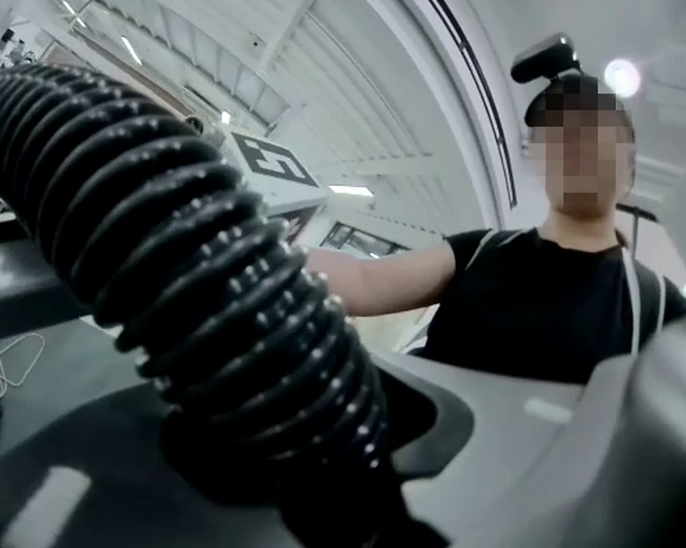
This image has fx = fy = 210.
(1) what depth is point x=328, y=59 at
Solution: 1.37 m
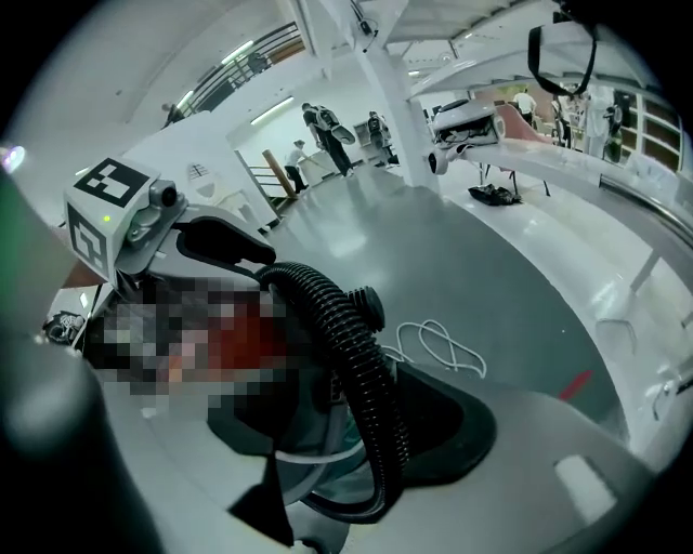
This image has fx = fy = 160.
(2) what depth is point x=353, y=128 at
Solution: 3.46 m
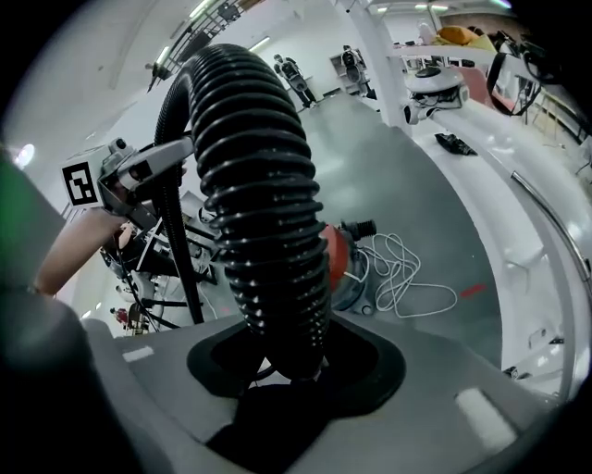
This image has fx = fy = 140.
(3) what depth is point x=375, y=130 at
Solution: 1.14 m
